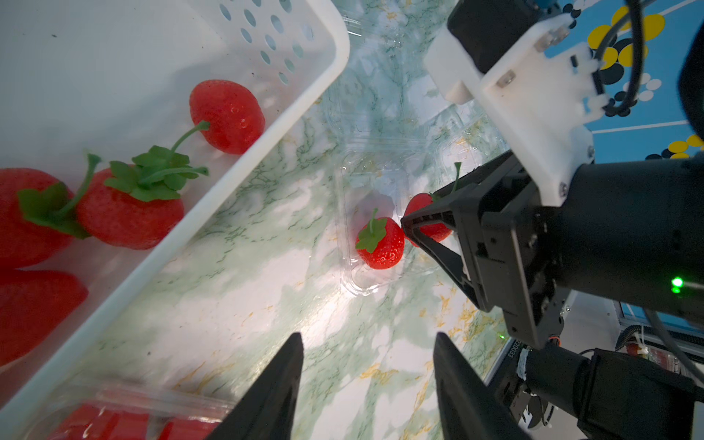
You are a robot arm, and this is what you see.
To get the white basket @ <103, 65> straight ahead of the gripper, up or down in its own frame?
up
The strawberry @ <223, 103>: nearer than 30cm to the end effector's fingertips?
yes
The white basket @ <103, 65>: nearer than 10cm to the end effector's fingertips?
no
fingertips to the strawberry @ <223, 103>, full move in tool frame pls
left 8.0cm; up 7.5cm; forward 8.9cm
